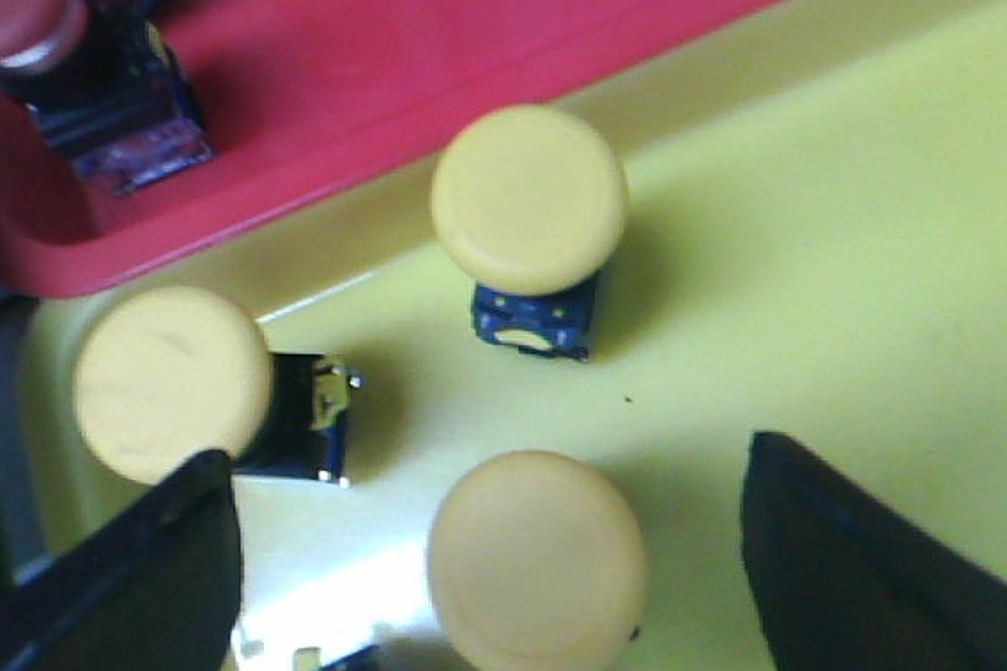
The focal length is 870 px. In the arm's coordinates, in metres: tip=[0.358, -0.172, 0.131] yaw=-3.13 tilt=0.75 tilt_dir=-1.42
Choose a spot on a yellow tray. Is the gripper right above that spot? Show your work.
Yellow tray: pixel (880, 220)
Spot straight below the gripper: (535, 533)
Offset right in the image ≈ 0.090 m
Offset up in the image ≈ 0.085 m
Image right, in the arm's axes = (cos(yaw), sin(yaw)) = (cos(-3.13), sin(-3.13)) = (-1.000, -0.012)
Image up, in the arm's axes = (-sin(yaw), cos(yaw)) = (0.012, -1.000)
Move = offset right × image right + offset up × image up = 0.090 × (-1.000, -0.012) + 0.085 × (0.012, -1.000) = (-0.089, -0.086) m
Goal = tip + move = (0.358, -0.172) + (-0.089, -0.086) = (0.269, -0.258) m
Length of the move = √((-0.089)² + (-0.086)²) = 0.124 m
Lined up (within 0.02 m)? 0.124 ≥ 0.02, so no
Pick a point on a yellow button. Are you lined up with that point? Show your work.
Yellow button: pixel (535, 569)
Spot straight below the gripper: (535, 533)
Offset right in the image ≈ 0.000 m
Offset up in the image ≈ -0.006 m
Image right, in the arm's axes = (cos(yaw), sin(yaw)) = (cos(-3.13), sin(-3.13)) = (-1.000, -0.012)
Image up, in the arm's axes = (-sin(yaw), cos(yaw)) = (0.012, -1.000)
Move = offset right × image right + offset up × image up = 0.000 × (-1.000, -0.012) + (-0.006) × (0.012, -1.000) = (0.000, 0.006) m
Goal = tip + move = (0.358, -0.172) + (0.000, 0.006) = (0.358, -0.166) m
Length of the move = √(0.000² + 0.006²) = 0.006 m
Lined up (within 0.02 m)? 0.006 < 0.02, so yes
